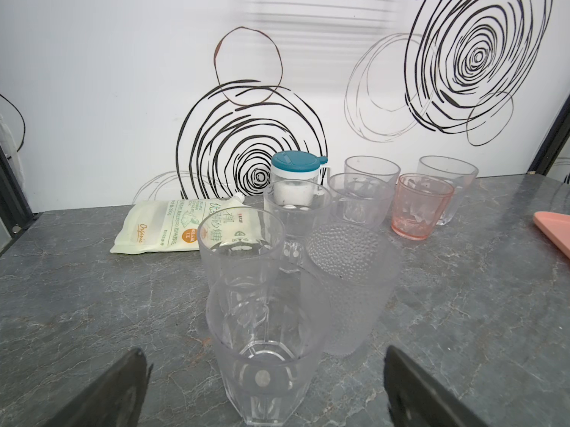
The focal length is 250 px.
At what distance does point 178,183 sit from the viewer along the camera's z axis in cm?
49.4

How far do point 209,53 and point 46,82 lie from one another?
0.259 metres

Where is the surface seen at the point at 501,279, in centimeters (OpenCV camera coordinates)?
(27.7, 7.9, 34.9)

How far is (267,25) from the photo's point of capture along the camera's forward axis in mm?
429

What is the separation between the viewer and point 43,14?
341 millimetres

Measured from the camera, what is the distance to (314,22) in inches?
17.61

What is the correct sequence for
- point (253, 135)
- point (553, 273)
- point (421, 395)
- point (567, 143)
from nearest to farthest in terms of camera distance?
point (421, 395)
point (553, 273)
point (253, 135)
point (567, 143)

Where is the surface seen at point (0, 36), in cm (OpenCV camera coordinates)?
(-40.9, -23.8, 33.7)

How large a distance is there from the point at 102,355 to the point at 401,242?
1.306ft

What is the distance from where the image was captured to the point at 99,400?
65 mm

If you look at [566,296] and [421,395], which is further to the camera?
[566,296]

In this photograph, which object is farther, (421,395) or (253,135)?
(253,135)

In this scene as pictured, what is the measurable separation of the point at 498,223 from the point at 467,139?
0.858ft

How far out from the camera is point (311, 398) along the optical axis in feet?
0.684

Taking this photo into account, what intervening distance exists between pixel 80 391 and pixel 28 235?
279 millimetres

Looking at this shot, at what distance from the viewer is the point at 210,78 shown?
441 mm

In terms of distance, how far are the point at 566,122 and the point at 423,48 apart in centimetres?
46.2

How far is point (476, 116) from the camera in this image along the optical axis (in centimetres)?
63.0

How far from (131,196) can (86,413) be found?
49.0 cm

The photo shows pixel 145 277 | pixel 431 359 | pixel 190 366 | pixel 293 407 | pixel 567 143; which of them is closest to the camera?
pixel 293 407

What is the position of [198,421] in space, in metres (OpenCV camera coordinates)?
(-0.066, 0.146, 0.186)

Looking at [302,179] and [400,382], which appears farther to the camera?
[302,179]

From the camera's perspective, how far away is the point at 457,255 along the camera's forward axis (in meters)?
0.387
